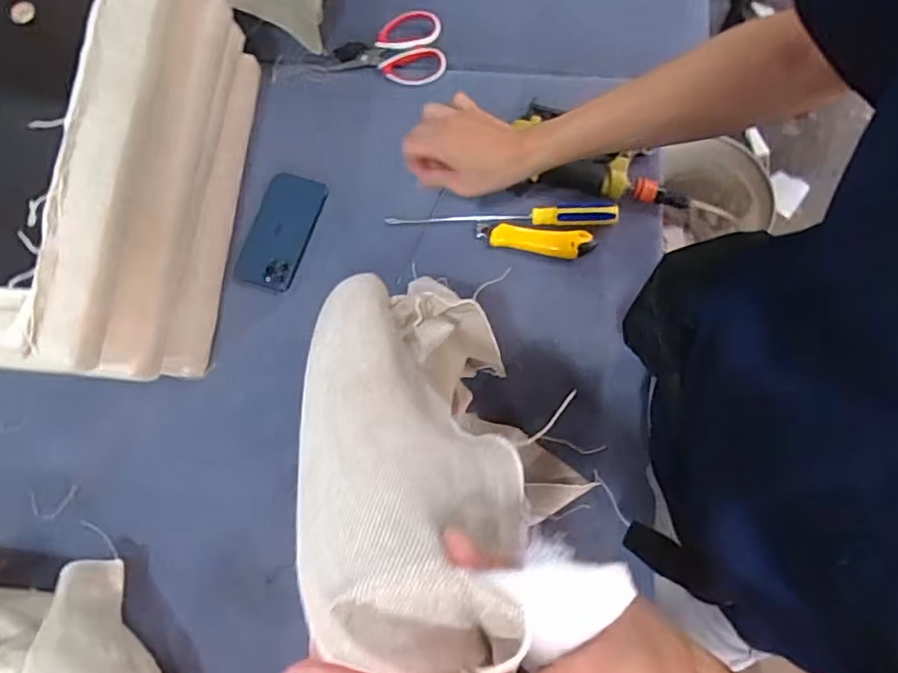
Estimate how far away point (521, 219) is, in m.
0.779
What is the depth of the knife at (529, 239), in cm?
78.1
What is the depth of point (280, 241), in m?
0.798
